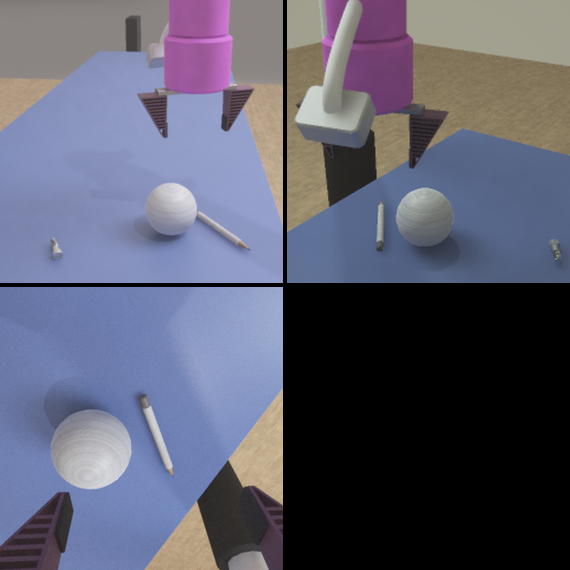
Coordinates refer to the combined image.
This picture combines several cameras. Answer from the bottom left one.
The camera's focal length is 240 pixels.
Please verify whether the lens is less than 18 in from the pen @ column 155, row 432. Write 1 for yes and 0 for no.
1

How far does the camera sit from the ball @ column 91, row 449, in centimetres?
17.1 cm.

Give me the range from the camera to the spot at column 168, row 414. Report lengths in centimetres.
22.9 cm.

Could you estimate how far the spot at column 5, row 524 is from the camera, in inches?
12.2 in.

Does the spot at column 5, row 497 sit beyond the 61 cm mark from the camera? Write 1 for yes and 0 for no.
0

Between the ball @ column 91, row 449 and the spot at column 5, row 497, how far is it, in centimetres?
17.7 cm.

